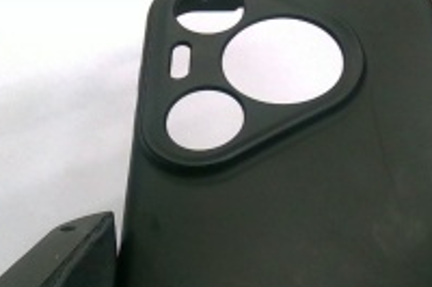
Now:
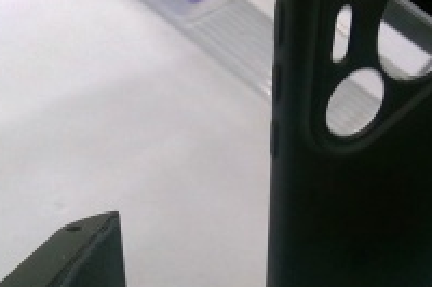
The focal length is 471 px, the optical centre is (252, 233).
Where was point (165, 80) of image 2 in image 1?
out of view
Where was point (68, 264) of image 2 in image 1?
on the gripper
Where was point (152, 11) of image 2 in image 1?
out of view
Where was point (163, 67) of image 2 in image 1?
out of view
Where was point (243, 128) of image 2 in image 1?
out of view
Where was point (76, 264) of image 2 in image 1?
on the gripper
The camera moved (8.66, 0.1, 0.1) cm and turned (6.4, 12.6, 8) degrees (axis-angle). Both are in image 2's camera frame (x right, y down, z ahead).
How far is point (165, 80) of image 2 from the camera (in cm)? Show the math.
In image 1: out of view, so can't triangulate
Depth ~ 30.4 cm
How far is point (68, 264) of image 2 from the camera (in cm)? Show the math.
In image 1: it moves with the camera, so can't triangulate
Depth ~ 7.4 cm
